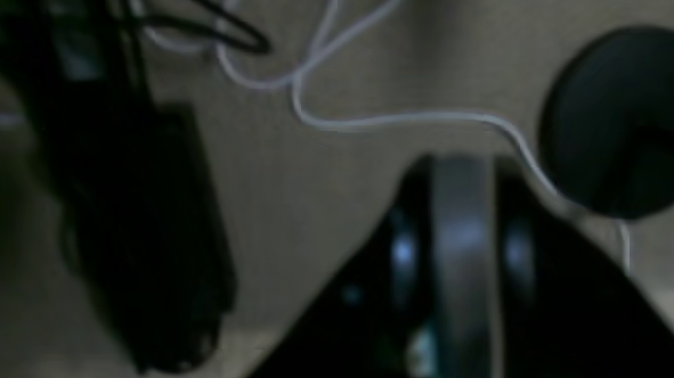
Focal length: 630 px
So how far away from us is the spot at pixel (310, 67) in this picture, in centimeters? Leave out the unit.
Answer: 37.6
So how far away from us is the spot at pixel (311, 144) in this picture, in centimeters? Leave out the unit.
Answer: 38.9
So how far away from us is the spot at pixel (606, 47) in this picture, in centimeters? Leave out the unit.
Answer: 37.3
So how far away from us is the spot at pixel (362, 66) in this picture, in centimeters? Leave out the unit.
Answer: 37.7
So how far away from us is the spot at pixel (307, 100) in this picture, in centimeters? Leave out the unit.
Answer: 38.1
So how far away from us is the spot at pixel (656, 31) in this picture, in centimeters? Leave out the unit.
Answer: 37.2
